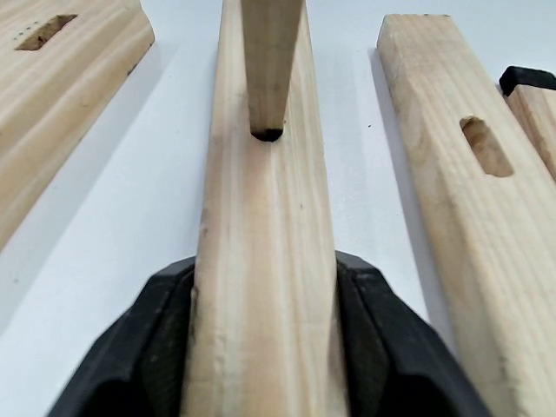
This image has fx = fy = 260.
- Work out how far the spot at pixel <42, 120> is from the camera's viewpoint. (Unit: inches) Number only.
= 4.6
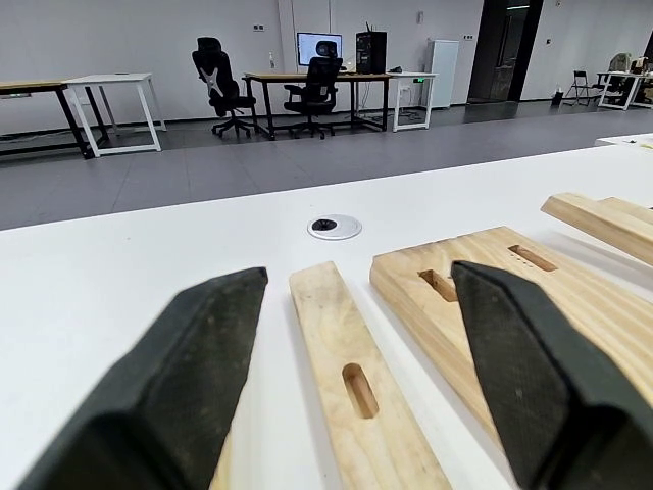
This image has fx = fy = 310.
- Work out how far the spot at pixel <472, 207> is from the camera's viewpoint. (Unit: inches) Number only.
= 15.9
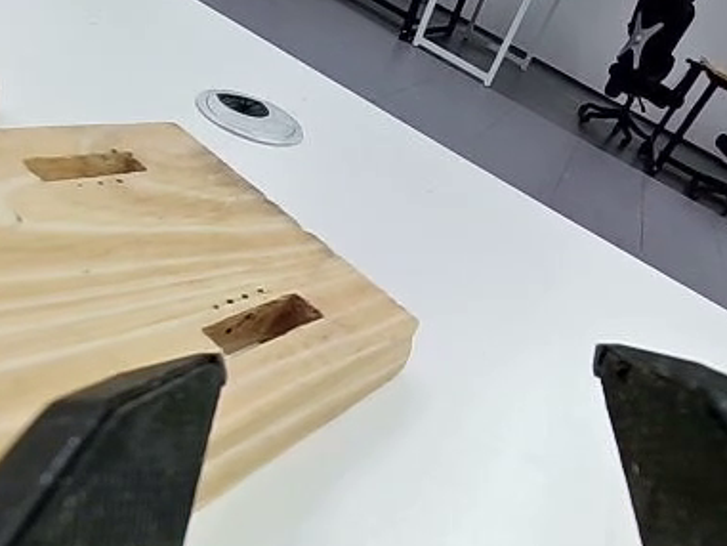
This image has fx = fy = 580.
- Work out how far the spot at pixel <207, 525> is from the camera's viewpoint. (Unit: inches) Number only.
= 6.1
